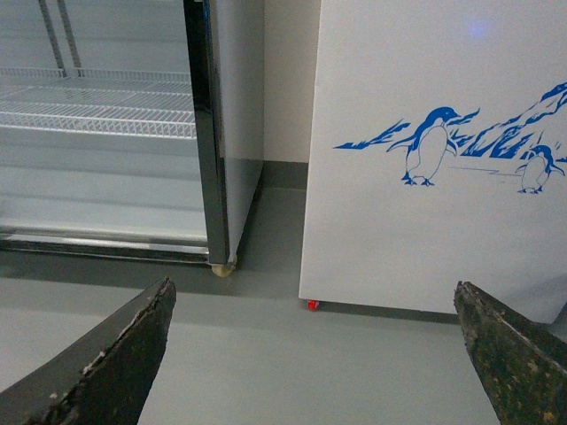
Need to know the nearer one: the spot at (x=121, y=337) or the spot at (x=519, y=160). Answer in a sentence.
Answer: From the camera's viewpoint, the closer of the spot at (x=121, y=337) and the spot at (x=519, y=160) is the spot at (x=121, y=337).
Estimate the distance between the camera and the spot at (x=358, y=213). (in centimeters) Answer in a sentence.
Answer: The spot at (x=358, y=213) appears at a camera distance of 59.1 centimetres.
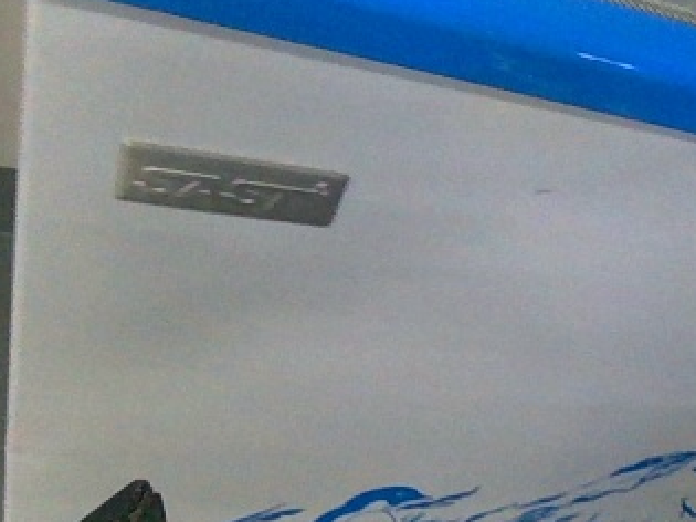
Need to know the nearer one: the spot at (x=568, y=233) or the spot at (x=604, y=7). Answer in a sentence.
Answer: From the camera's viewpoint, the closer of the spot at (x=568, y=233) and the spot at (x=604, y=7) is the spot at (x=604, y=7).
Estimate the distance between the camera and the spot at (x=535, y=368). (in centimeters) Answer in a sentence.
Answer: The spot at (x=535, y=368) appears at a camera distance of 38.2 centimetres.
